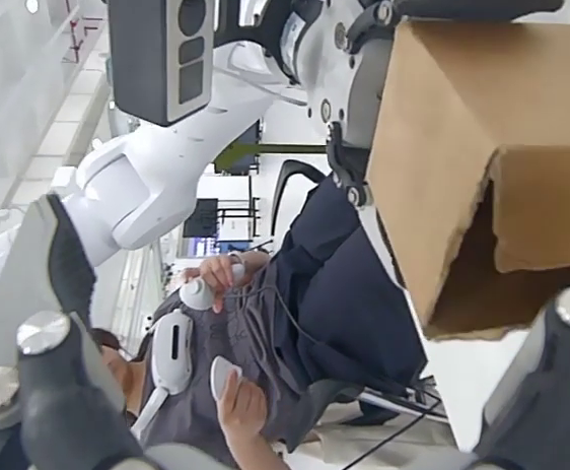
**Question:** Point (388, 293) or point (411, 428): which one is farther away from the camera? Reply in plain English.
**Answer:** Checking point (388, 293) against point (411, 428), the farther from the camera turns out to be point (411, 428).

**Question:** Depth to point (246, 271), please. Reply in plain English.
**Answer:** In camera coordinates, point (246, 271) has a depth of 100.7 centimetres.

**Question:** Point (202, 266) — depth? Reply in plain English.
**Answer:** Point (202, 266) has a depth from the camera of 96.1 centimetres.

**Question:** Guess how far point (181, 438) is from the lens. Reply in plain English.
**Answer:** Measured from the camera, point (181, 438) is 99.1 centimetres away.

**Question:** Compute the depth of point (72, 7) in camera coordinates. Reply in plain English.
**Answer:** The range from the camera to point (72, 7) is 643.7 centimetres.

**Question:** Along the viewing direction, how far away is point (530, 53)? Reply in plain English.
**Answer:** The range from the camera to point (530, 53) is 14.3 centimetres.

